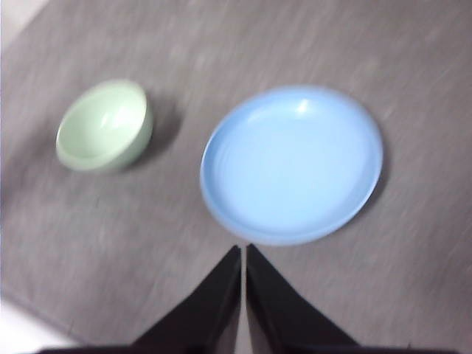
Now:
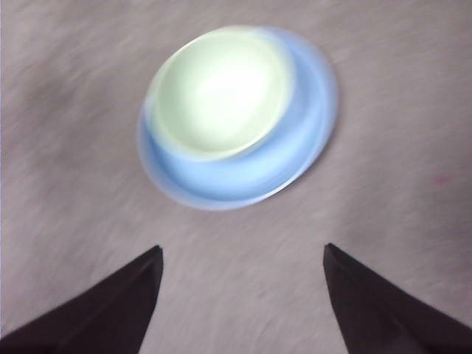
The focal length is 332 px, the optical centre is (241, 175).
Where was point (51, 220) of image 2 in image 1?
[116, 242]
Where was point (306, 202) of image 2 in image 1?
[357, 248]
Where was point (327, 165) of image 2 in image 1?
[379, 213]
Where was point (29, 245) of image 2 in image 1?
[94, 263]
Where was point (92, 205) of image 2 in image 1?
[153, 231]
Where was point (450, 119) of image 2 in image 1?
out of view
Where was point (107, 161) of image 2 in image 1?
[170, 192]
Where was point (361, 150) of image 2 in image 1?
[415, 200]
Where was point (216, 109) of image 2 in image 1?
[273, 152]
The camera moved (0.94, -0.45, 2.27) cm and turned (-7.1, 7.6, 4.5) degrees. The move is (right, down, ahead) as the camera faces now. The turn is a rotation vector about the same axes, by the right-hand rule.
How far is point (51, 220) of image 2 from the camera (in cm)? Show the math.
Match in image 1: (116, 242)
Lens distortion: small
Without the rotation = (116, 242) rotated by (7.1, -7.6, -4.5) degrees = (70, 214)
Disparity in x = 70 - 51 = 19 px
Pixels from centre = 70 - 241 = -171 px
Depth = (focal length * move right - pixels from centre * move ahead) / disparity = (332 * 0.94 - (-171) * 2.27) / 19 = (312.08 - (-388.17)) / 19 = 700.25 / 19 = 36.9 cm
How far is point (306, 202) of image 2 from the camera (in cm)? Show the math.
Match in image 1: (357, 248)
Lens distortion: small
Without the rotation = (357, 248) rotated by (7.1, -7.6, -4.5) degrees = (311, 197)
Disparity in x = 311 - 306 = 5 px, too small to triangulate
Estimated depth: about 32.6 cm
